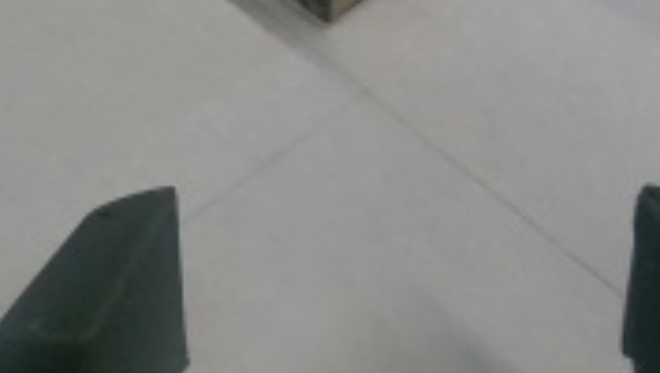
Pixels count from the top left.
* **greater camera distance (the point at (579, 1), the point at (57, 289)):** point at (579, 1)
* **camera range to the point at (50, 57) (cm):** 16
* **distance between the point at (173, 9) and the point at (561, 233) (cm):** 9
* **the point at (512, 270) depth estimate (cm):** 14
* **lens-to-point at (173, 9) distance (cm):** 17
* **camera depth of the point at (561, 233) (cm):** 15
